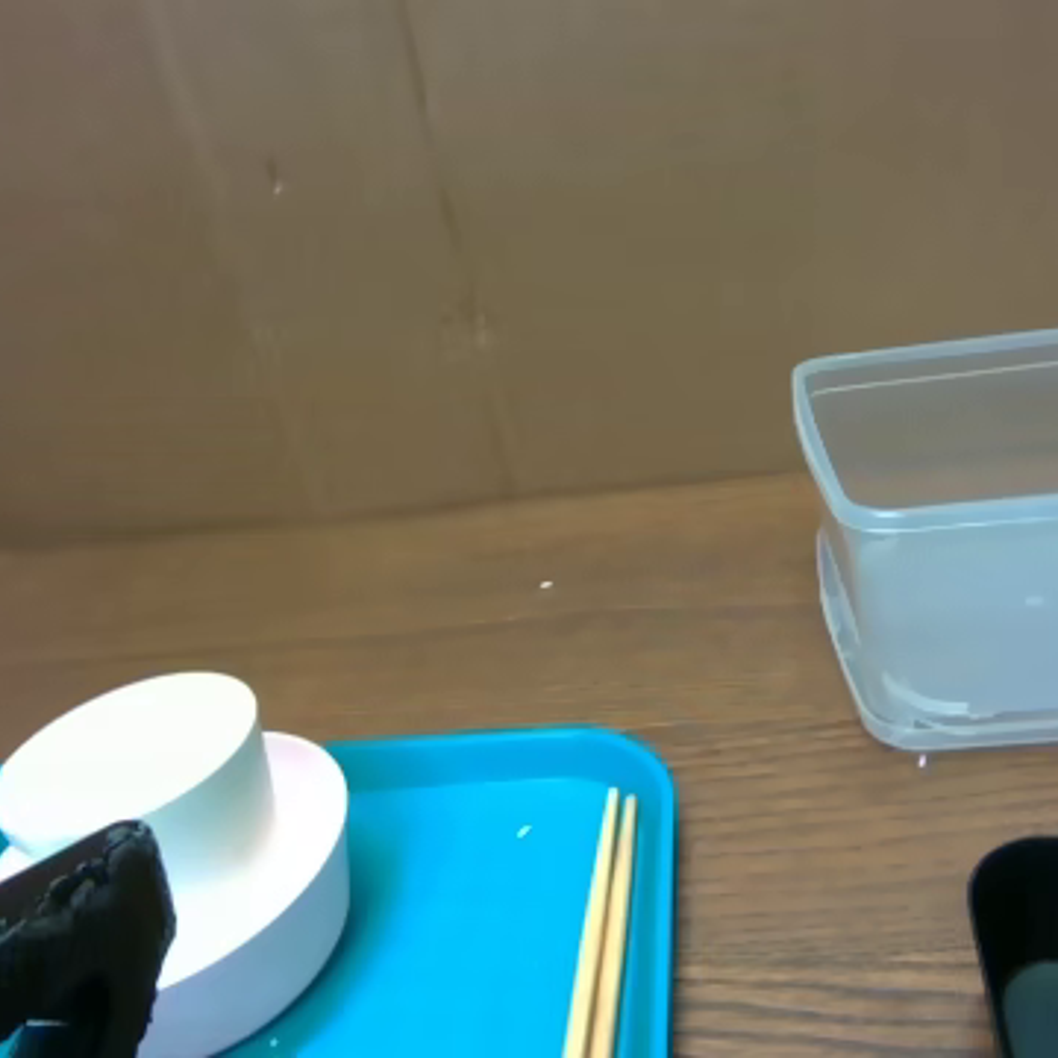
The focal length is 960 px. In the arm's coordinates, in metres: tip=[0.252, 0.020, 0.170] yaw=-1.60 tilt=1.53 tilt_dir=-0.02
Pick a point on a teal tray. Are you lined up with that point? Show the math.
Teal tray: pixel (471, 827)
Where the gripper would land, going straight down: below the image
Gap right in the image ≈ -0.086 m
Gap up in the image ≈ 0.206 m
Image right, in the arm's axes = (cos(yaw), sin(yaw)) = (cos(-1.60), sin(-1.60)) = (-0.029, -1.000)
Image up, in the arm's axes = (-sin(yaw), cos(yaw)) = (1.000, -0.029)
Move = gap right × image right + gap up × image up = -0.086 × (-0.029, -1.000) + 0.206 × (1.000, -0.029) = (0.208, 0.080) m
New position = tip + move = (0.252, 0.020) + (0.208, 0.080) = (0.460, 0.100) m
Distance to move = √(0.208² + 0.080²) = 0.223 m
Lined up (within 0.02 m)? 0.223 ≥ 0.02, so no
